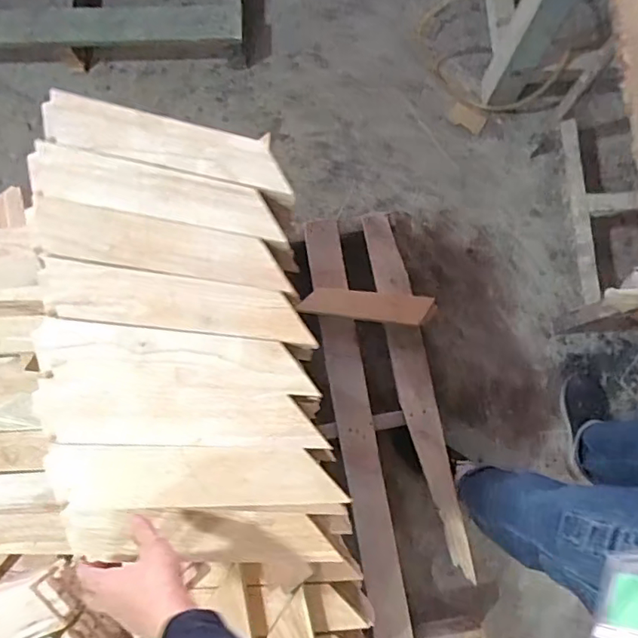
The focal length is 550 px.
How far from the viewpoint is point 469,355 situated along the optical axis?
1291mm

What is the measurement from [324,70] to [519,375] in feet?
2.924

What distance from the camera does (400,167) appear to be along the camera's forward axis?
1.356 meters

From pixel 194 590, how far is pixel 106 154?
20.67 inches

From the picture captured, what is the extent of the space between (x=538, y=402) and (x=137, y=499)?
0.993 meters

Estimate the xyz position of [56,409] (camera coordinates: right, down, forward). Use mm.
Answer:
(-265, 91, 552)

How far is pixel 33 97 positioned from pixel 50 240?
1.036 metres

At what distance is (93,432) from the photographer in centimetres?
54.8

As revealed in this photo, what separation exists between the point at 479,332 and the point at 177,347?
0.905 m

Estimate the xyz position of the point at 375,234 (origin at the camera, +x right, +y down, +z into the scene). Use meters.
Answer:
(0.124, -0.183, 1.189)

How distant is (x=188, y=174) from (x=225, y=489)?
336 mm

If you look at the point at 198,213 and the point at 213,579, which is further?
the point at 213,579

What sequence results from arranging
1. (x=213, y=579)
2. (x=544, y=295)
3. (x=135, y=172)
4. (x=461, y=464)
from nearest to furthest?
(x=135, y=172), (x=213, y=579), (x=461, y=464), (x=544, y=295)

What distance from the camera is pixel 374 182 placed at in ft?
4.406

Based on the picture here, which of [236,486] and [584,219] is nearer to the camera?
[236,486]

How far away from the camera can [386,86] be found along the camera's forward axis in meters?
1.384

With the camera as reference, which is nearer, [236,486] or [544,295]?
[236,486]

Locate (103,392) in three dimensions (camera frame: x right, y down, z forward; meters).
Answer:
(-0.219, 0.075, 0.555)

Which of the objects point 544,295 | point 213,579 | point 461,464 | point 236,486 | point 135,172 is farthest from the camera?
point 544,295

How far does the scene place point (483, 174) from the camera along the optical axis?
136.0cm

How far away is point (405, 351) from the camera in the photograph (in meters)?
1.200

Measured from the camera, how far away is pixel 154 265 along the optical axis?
0.580 meters

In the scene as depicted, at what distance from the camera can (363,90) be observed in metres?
1.383
